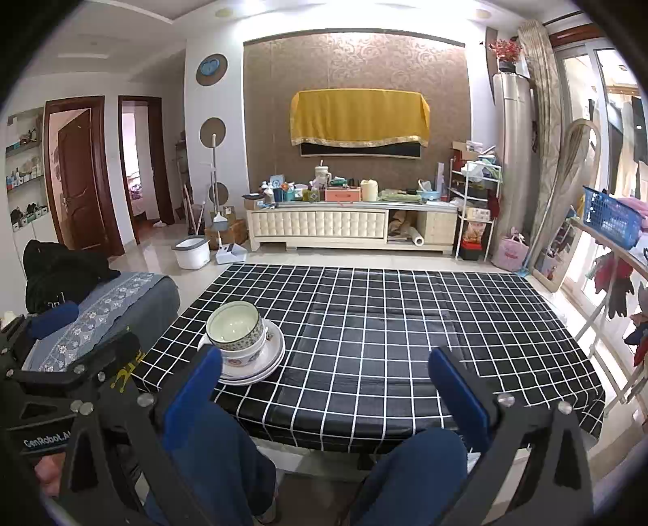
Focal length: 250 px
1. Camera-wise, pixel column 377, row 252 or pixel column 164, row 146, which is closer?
Pixel column 377, row 252.
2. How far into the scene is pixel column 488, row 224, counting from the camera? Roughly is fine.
~5 ft.
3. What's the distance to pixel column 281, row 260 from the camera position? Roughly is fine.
~6 ft.
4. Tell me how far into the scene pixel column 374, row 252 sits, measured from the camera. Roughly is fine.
~6 ft.
